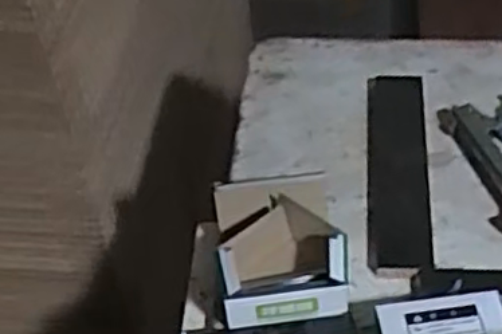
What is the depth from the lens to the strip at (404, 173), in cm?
89.8
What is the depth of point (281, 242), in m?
0.769
